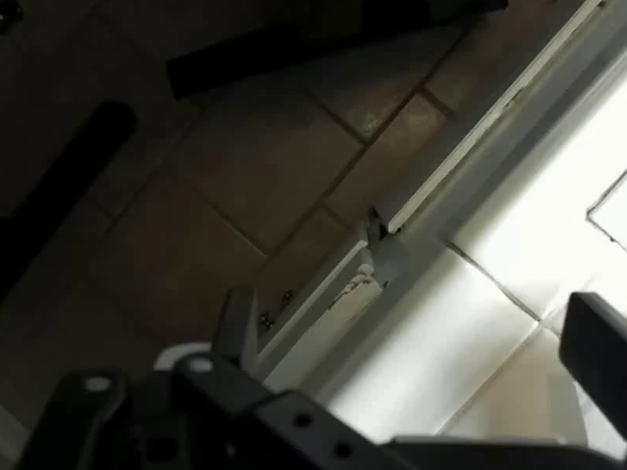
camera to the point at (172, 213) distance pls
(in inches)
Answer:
49 inches from the camera.
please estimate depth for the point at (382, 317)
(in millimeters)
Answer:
316 millimeters.
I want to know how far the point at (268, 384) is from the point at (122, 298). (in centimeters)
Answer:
99 centimeters
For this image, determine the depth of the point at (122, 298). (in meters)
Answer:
Close to 1.28 meters.
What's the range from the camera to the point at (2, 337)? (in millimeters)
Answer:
I'd estimate 1320 millimeters.
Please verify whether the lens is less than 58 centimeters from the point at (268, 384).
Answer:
yes
